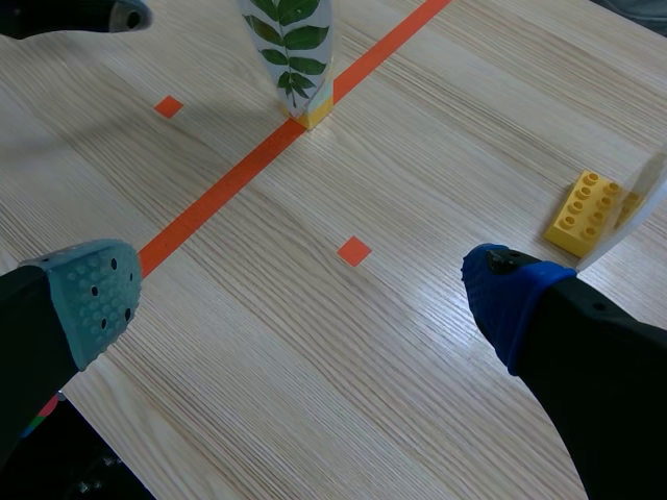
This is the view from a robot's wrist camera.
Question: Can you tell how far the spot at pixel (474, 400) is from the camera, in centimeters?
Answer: 27.7 cm or so.

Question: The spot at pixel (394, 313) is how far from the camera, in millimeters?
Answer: About 300 mm.

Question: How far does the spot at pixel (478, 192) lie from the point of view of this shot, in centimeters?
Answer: That's 34.2 cm.

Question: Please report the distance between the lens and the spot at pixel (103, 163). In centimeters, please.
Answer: Close to 34.4 cm.

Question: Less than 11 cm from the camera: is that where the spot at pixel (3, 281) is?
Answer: yes

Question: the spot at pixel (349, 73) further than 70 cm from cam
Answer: no

